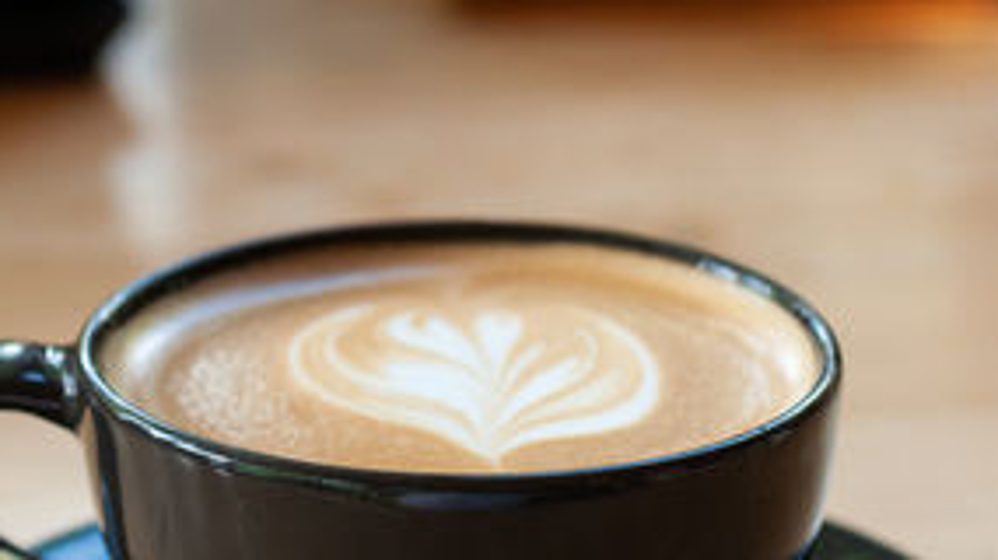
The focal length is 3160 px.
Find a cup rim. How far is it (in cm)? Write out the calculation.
Pixel: (446, 236)
Endpoints: (75, 348), (838, 355)
Size in the image = √((838 - 75)² + (355 - 348)²) = 763 px
Physical size ≈ 11.0 cm
Depth = focal length × physical size / size in the image = 3160 × 11.0 / 763 = 45.6 cm
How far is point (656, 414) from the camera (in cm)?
43.6
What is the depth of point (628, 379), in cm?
44.7
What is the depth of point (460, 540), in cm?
39.2
